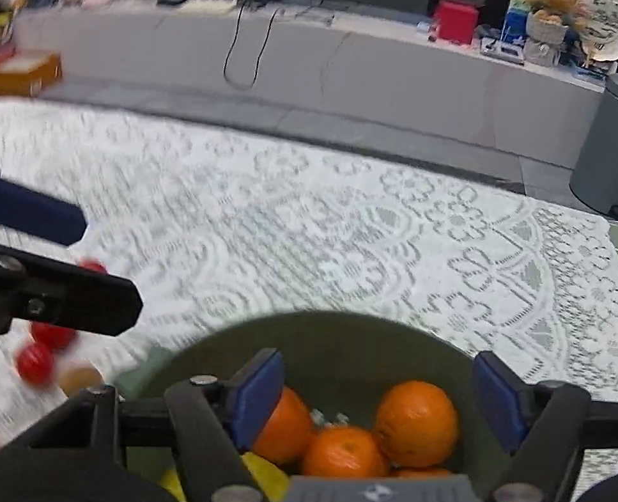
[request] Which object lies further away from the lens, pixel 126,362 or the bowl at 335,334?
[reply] My answer is pixel 126,362.
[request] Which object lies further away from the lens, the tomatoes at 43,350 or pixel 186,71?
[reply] My answer is pixel 186,71.
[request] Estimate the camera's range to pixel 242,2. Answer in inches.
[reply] Close to 62 in.
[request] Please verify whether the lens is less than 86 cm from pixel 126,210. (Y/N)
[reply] Y
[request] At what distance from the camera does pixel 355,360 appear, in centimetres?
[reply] That's 25 cm.
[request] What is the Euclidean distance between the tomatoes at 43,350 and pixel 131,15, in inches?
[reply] I'd say 65 in.
